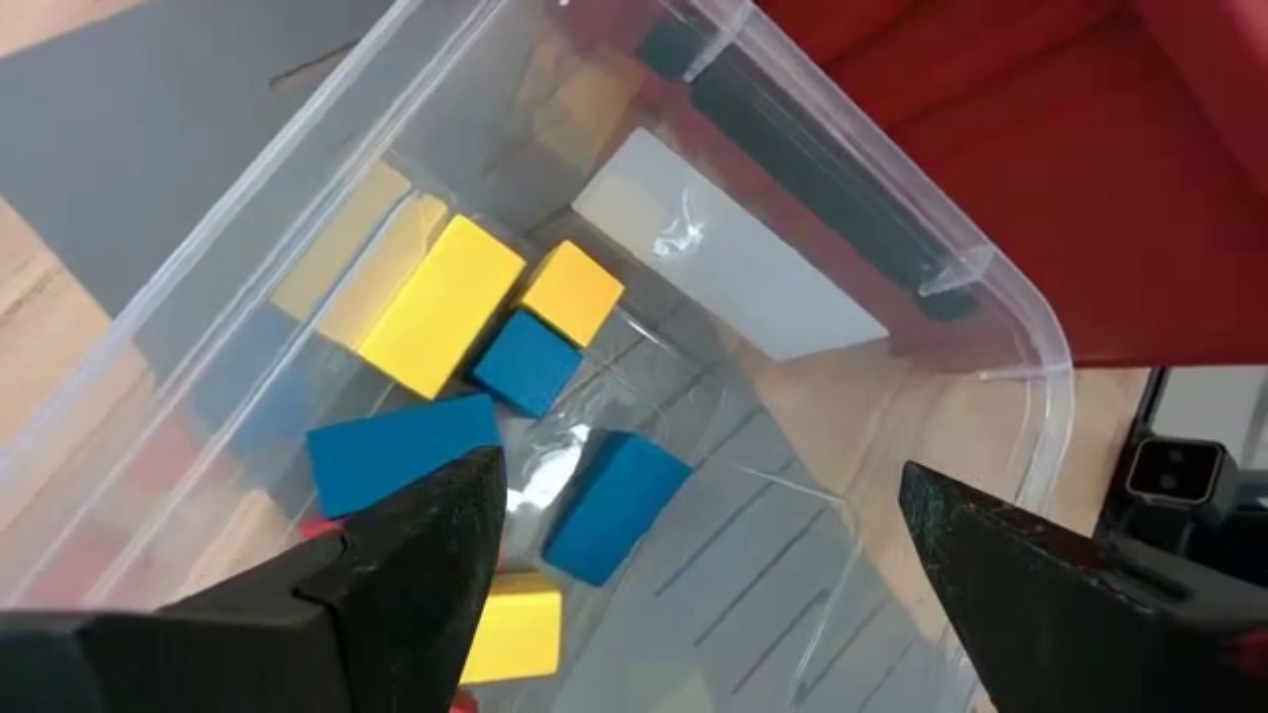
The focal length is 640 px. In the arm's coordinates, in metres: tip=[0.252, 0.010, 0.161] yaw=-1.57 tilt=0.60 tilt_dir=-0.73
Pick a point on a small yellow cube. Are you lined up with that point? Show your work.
Small yellow cube: pixel (575, 290)
Where the gripper would land, going straight down: (490, 443)
Error right in the image ≈ 0.027 m
Error up in the image ≈ 0.061 m
Image right, in the arm's axes = (cos(yaw), sin(yaw)) = (cos(-1.57), sin(-1.57)) = (0.001, -1.000)
Image up, in the arm's axes = (-sin(yaw), cos(yaw)) = (1.000, 0.001)
Move = error right × image right + error up × image up = 0.027 × (0.001, -1.000) + 0.061 × (1.000, 0.001) = (0.061, -0.027) m
Target = tip + move = (0.252, 0.010) + (0.061, -0.027) = (0.313, -0.017) m
Length of the move = √(0.061² + (-0.027)²) = 0.067 m
Lined up (within 0.02 m)? 0.067 ≥ 0.02, so no
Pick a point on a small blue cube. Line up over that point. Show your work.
Small blue cube: pixel (529, 359)
Where the gripper would land, going straight down: (490, 443)
Error right in the image ≈ 0.009 m
Error up in the image ≈ 0.033 m
Image right, in the arm's axes = (cos(yaw), sin(yaw)) = (cos(-1.57), sin(-1.57)) = (0.001, -1.000)
Image up, in the arm's axes = (-sin(yaw), cos(yaw)) = (1.000, 0.001)
Move = error right × image right + error up × image up = 0.009 × (0.001, -1.000) + 0.033 × (1.000, 0.001) = (0.033, -0.009) m
Target = tip + move = (0.252, 0.010) + (0.033, -0.009) = (0.285, 0.001) m
Length of the move = √(0.033² + (-0.009)²) = 0.034 m
Already lined up (within 0.02 m)? 0.034 ≥ 0.02, so no
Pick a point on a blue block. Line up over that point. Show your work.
Blue block: pixel (636, 476)
Where the gripper would land, going straight down: (490, 443)
Error right in the image ≈ 0.060 m
Error up in the image ≈ -0.014 m
Image right, in the arm's axes = (cos(yaw), sin(yaw)) = (cos(-1.57), sin(-1.57)) = (0.001, -1.000)
Image up, in the arm's axes = (-sin(yaw), cos(yaw)) = (1.000, 0.001)
Move = error right × image right + error up × image up = 0.060 × (0.001, -1.000) + (-0.014) × (1.000, 0.001) = (-0.014, -0.060) m
Target = tip + move = (0.252, 0.010) + (-0.014, -0.060) = (0.238, -0.050) m
Length of the move = √((-0.014)² + (-0.060)²) = 0.062 m
Already lined up (within 0.02 m)? 0.062 ≥ 0.02, so no
